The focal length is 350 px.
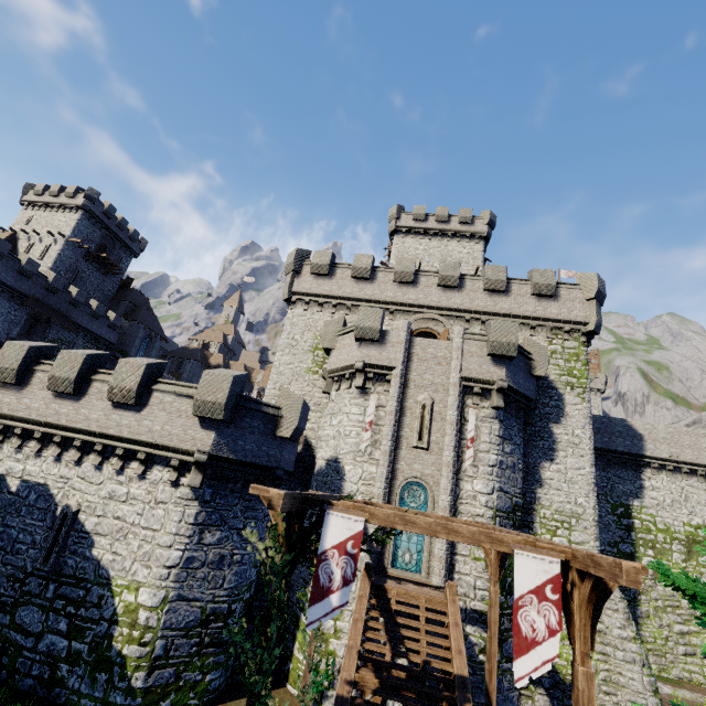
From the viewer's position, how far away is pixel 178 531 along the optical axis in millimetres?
13250

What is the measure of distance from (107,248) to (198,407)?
50860 millimetres

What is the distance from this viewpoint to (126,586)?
12.7 metres

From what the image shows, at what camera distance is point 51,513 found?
550 inches

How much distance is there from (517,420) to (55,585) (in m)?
21.1

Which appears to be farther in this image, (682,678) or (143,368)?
(682,678)

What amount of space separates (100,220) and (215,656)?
55538 millimetres

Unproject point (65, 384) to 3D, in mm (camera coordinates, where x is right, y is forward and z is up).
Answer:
(-12275, 15078, -1343)

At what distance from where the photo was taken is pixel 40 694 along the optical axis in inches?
462

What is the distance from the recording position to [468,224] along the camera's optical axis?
127 feet

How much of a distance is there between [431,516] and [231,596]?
8.50 m

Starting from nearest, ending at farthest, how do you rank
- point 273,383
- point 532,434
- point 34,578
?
point 34,578 < point 532,434 < point 273,383

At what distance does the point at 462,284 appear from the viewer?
23.9 m

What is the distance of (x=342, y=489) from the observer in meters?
17.0

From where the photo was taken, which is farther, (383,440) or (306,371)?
(306,371)

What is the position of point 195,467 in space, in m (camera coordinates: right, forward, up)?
(-6.08, 13.66, -4.42)

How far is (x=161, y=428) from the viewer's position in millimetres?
14289

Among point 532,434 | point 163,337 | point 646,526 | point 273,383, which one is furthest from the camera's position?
point 163,337

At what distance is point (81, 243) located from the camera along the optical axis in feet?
155

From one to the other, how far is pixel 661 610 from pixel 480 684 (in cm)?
1769

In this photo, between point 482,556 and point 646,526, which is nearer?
point 482,556

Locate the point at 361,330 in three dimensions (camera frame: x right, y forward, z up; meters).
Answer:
(0.45, 19.03, 1.22)

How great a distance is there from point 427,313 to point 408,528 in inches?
702
